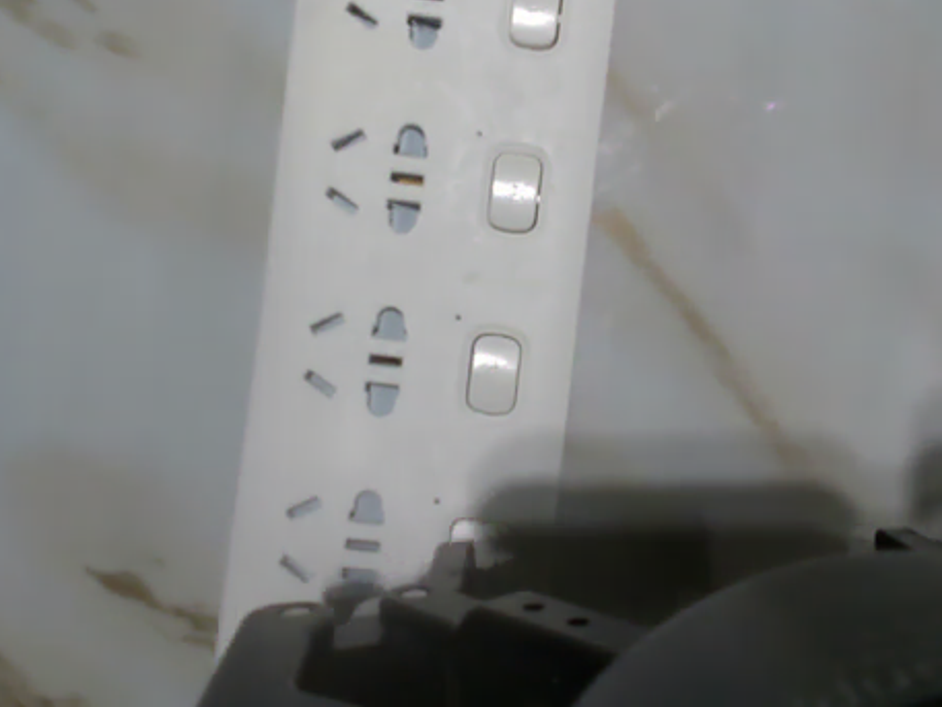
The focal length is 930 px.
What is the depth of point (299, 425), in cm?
21.3
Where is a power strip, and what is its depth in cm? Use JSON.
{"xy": [450, 58], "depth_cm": 21.5}
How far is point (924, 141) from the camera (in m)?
0.246
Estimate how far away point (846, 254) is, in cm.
24.5
